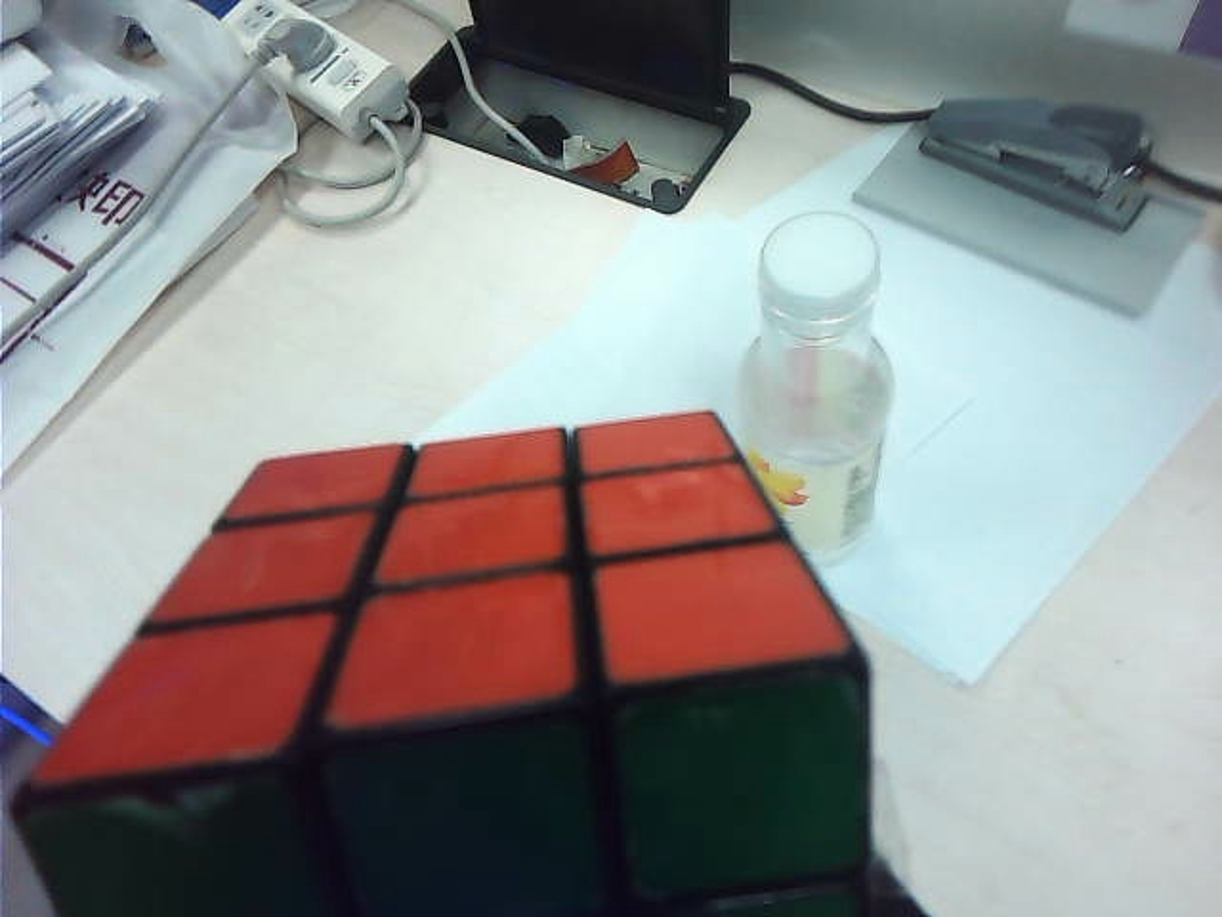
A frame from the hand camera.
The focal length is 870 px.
### what's the real distance the stapler at (1043, 136) to the cube at (493, 593)
In metres, please.
0.537

### Length of the stapler (metres)?
0.125

### Which one is more in the foreground, the cube or the stapler?
cube

